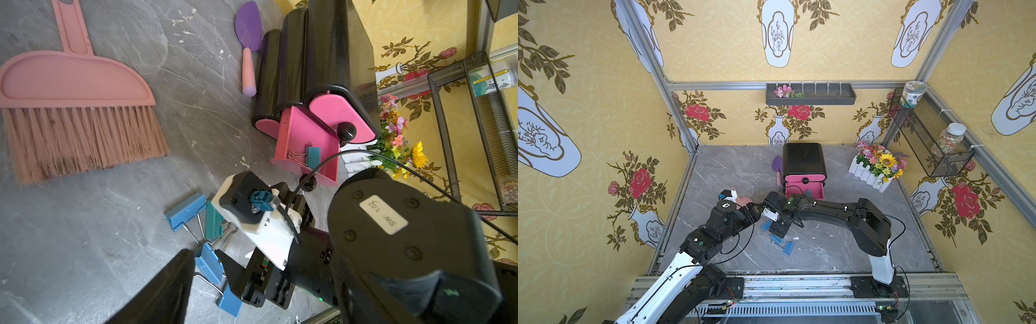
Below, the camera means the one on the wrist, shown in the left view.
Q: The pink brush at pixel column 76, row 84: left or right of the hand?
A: Looks like left.
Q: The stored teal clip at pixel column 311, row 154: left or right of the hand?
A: Looks like right.
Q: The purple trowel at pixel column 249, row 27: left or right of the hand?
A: Looks like left.
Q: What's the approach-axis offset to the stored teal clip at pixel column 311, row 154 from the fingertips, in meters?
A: Still 0.25 m.
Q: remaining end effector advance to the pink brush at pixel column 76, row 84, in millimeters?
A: Still 134 mm.
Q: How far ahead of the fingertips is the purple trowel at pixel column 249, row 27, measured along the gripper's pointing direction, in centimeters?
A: Around 39 cm forward.
